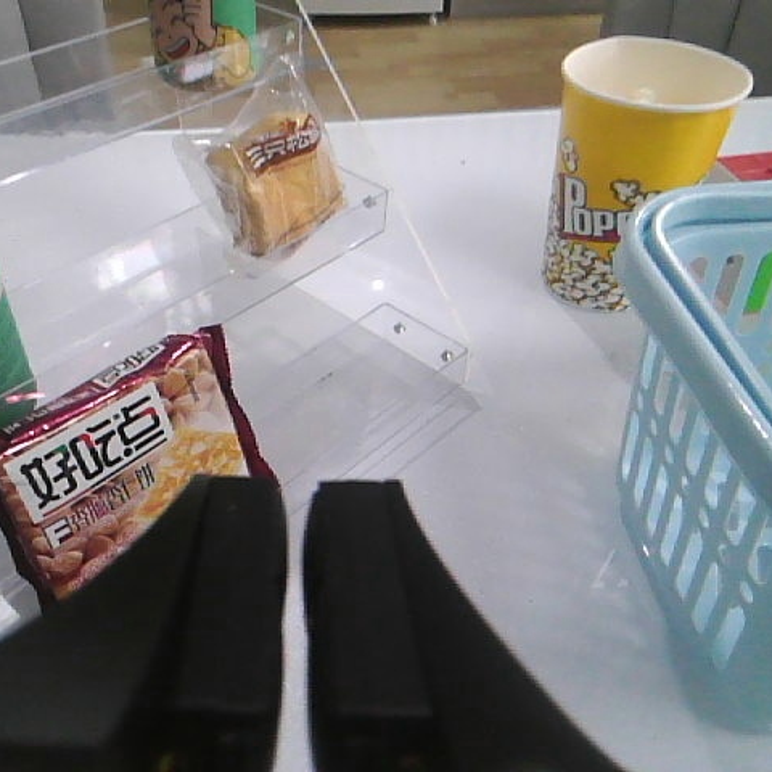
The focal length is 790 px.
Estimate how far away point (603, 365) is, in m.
0.57
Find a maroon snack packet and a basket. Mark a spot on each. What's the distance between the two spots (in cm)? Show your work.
Maroon snack packet: at (76, 478), depth ≈ 37.1 cm
Basket: at (716, 258), depth ≈ 40.6 cm
Difference across the image ≈ 33.5 cm
Depth difference = 40.6 - 37.1 = 3.5 cm
Total distance = √(difference across the image² + depth difference²) = √(33.5² + 3.5²) = 33.7 cm
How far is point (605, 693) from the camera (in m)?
0.39
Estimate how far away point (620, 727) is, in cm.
38.2
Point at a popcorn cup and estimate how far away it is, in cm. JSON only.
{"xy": [660, 124], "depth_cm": 49.8}
